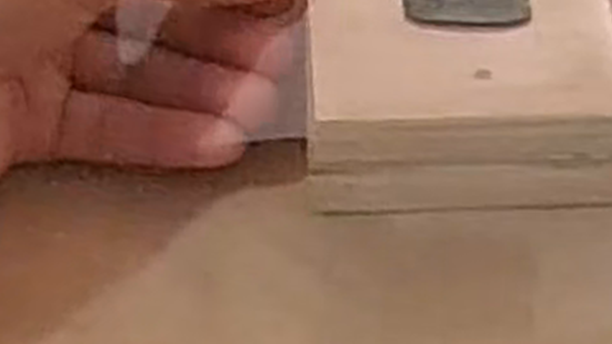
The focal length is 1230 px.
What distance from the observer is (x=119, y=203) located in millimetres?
312

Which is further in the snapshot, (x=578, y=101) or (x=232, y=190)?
(x=232, y=190)

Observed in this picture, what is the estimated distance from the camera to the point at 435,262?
0.30 metres

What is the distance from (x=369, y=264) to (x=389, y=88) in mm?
44

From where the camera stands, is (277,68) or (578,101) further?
(277,68)

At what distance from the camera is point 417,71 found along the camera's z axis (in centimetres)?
29.2

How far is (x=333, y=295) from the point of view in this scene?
29.5 cm

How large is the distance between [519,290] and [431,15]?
0.07 meters

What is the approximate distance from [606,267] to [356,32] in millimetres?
84

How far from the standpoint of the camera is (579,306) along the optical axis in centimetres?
28.9

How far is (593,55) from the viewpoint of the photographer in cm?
29.3

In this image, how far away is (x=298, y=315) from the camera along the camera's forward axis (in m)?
0.29

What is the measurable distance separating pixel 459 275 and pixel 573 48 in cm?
6.2

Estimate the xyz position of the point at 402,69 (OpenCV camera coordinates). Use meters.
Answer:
(0.023, -0.024, 0.292)

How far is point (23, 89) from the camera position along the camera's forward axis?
0.31 m

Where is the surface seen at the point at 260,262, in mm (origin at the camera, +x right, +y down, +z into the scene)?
(-11, 22, 301)

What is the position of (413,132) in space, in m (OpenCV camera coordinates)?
(0.025, -0.009, 0.285)

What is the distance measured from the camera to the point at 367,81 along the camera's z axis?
11.41 inches

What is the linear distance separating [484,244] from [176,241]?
7.5 centimetres

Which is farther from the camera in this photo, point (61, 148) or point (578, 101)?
point (61, 148)

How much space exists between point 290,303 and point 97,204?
0.182 feet
